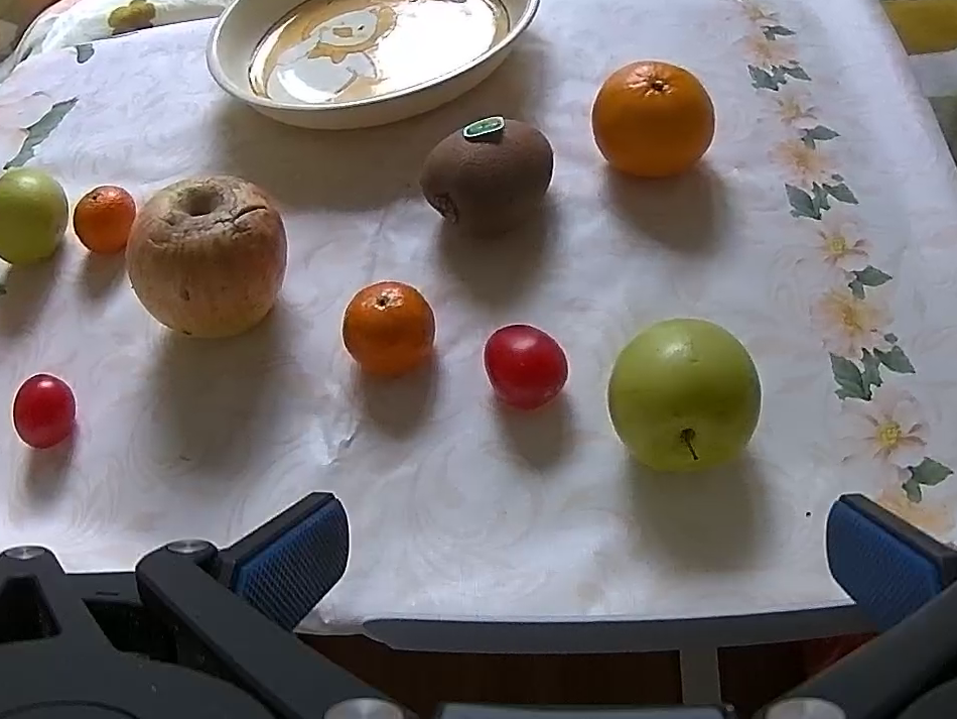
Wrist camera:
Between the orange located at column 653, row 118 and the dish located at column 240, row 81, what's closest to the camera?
the orange
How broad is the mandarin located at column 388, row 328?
3.6cm
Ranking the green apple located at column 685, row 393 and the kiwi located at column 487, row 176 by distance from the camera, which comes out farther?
the kiwi
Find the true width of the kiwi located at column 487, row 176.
5.6cm
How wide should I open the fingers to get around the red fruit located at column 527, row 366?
2.9cm
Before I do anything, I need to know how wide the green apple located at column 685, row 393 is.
5.2cm
